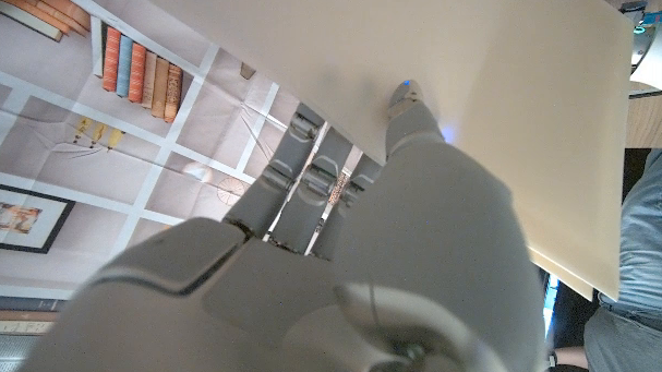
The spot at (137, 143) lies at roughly 0.492 m from the camera.
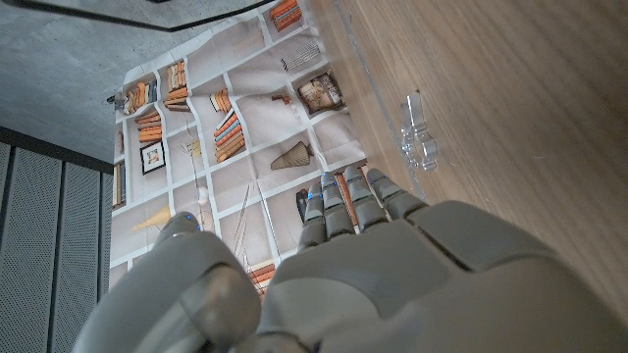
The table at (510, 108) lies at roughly 0.130 m from the camera.
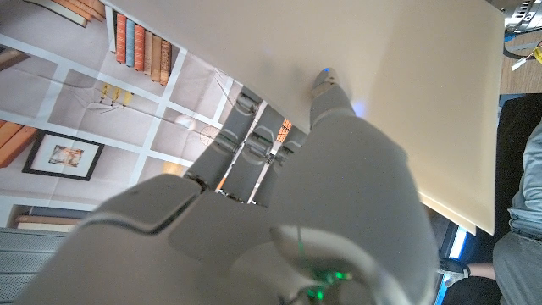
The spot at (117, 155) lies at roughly 0.494 m from the camera.
